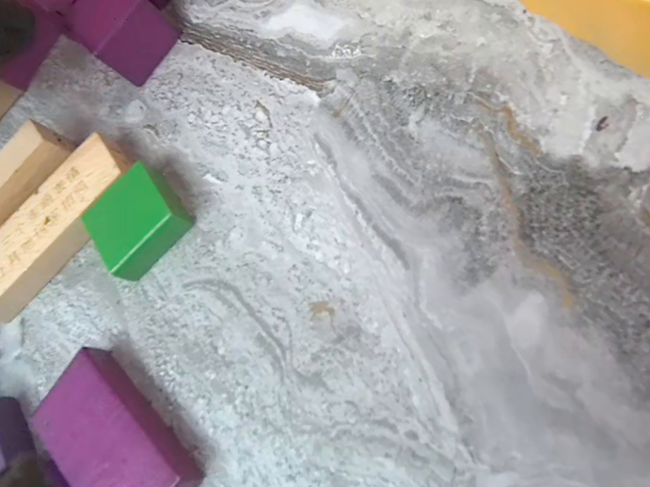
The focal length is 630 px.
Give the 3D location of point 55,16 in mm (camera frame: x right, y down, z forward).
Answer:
(-115, -91, 263)

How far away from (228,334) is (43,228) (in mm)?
86

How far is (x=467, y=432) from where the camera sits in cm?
19.3

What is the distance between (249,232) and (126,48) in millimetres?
90

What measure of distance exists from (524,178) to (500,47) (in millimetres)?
46

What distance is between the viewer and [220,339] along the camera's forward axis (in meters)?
0.230

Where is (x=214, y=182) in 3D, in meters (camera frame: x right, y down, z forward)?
(-0.042, -0.023, 0.246)

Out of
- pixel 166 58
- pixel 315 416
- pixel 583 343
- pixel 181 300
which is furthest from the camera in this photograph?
pixel 166 58

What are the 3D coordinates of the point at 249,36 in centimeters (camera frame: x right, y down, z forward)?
(-3.1, -8.1, 25.7)

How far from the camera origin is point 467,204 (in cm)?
20.6

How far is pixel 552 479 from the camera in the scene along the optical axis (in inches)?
7.17

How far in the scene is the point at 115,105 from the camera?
0.276 m

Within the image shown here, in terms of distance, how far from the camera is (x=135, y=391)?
0.767 feet

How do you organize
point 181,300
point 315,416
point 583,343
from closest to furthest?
point 583,343
point 315,416
point 181,300

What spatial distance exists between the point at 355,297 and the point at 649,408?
89mm

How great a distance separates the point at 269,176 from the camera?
9.36 inches

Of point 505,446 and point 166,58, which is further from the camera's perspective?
point 166,58

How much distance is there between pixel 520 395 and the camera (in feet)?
0.621

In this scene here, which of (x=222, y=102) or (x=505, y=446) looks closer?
(x=505, y=446)

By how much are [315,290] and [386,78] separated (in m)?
0.075

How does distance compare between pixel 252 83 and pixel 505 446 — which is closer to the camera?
pixel 505 446

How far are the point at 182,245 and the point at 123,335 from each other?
1.45 inches

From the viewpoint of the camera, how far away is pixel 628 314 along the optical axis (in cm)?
18.2
